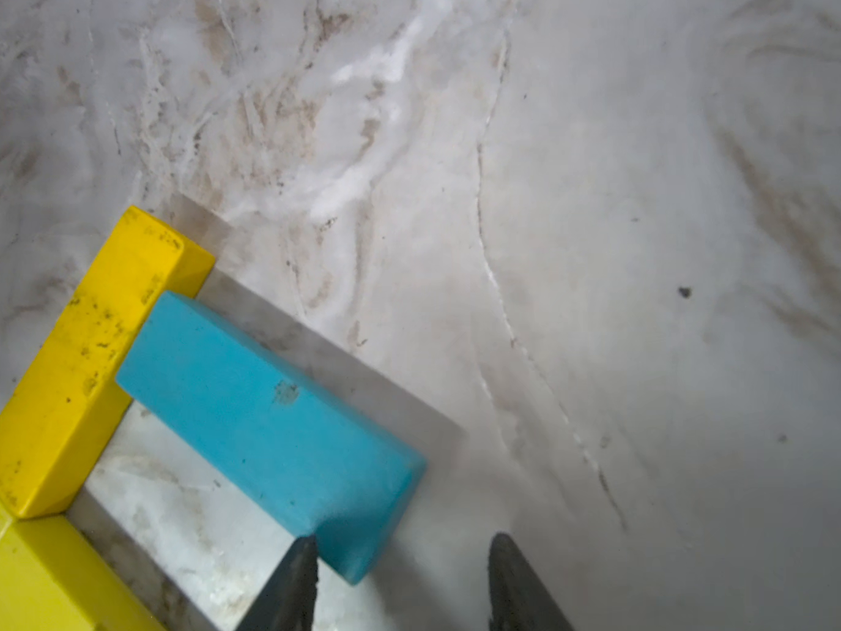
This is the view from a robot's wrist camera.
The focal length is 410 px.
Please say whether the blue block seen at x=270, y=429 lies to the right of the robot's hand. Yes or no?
No
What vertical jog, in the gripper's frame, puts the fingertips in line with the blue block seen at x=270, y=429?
Up: 19 millimetres
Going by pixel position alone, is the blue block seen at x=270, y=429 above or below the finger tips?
Above
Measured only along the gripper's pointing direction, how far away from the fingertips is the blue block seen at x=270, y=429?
19 millimetres
